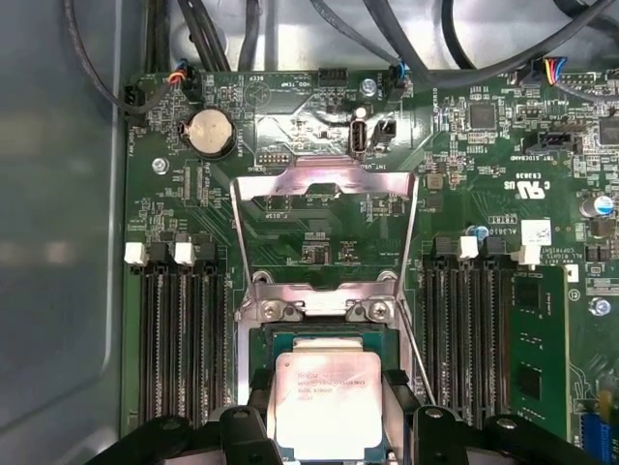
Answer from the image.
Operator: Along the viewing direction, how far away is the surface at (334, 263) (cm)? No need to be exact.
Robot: About 17 cm from the camera.
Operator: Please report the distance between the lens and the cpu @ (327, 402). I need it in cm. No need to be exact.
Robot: Approximately 16 cm.
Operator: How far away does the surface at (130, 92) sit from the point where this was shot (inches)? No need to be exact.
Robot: It's roughly 7 in from the lens.
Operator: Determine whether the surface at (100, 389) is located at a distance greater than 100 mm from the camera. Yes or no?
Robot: Yes.
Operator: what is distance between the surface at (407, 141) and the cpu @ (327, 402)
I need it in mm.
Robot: Around 117 mm.
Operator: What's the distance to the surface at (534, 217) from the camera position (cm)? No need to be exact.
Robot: 17 cm.
